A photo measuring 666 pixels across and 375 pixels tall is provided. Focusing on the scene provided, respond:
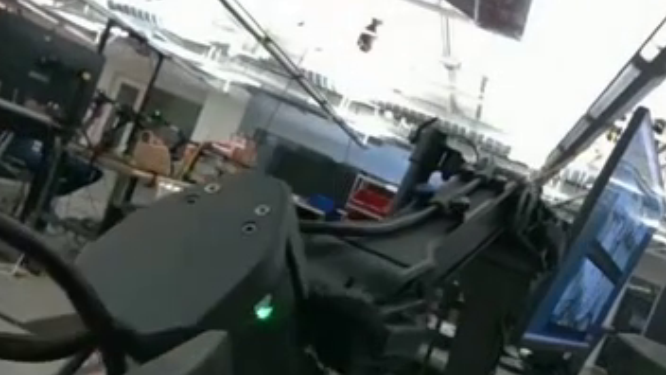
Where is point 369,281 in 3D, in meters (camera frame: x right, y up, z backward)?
(0.017, -0.043, -0.279)

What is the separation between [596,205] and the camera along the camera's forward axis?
92.0 cm

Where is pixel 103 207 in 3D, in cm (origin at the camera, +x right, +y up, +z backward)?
(-158.6, -14.7, -434.4)

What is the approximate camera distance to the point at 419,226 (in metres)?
0.357

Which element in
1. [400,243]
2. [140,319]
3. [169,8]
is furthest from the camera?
[169,8]

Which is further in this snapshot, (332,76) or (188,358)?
(332,76)

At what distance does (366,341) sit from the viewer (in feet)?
0.795

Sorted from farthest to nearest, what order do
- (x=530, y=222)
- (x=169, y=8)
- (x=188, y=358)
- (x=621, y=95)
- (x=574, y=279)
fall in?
(x=169, y=8), (x=621, y=95), (x=574, y=279), (x=530, y=222), (x=188, y=358)

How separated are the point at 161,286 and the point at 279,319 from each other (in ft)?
0.130

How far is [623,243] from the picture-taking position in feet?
3.927

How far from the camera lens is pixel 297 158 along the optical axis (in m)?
5.308

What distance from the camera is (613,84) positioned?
10.929 ft

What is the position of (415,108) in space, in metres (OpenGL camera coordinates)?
(0.708, 0.659, -5.296)

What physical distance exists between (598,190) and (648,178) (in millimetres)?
259

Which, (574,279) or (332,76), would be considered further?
(332,76)

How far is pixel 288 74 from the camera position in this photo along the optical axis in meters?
5.455

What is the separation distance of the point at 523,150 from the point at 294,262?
4.958 m

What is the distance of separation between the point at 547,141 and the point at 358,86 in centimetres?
166.5

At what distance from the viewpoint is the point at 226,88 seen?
5476 millimetres

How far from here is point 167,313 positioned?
0.180 meters

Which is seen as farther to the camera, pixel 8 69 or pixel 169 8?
pixel 169 8

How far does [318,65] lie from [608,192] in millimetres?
4699

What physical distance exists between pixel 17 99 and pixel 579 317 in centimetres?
357.9
